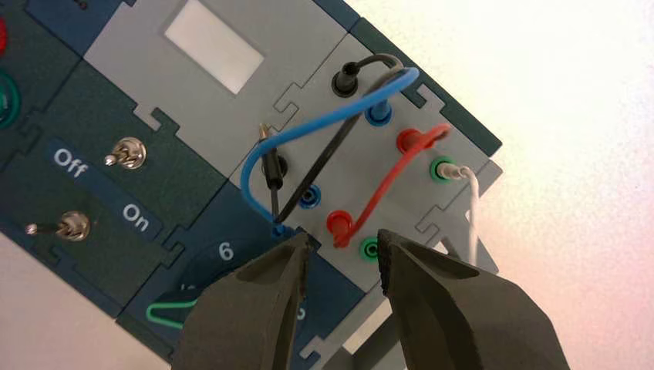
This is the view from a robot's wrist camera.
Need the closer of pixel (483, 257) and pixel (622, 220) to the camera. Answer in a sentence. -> Pixel (483, 257) is closer to the camera.
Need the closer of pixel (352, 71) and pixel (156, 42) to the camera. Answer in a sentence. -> Pixel (352, 71) is closer to the camera.
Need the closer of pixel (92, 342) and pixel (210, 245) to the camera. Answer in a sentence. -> Pixel (210, 245) is closer to the camera.
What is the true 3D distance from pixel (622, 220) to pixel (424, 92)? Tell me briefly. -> 225 mm
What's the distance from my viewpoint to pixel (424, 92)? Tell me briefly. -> Somewhere near 171 mm.
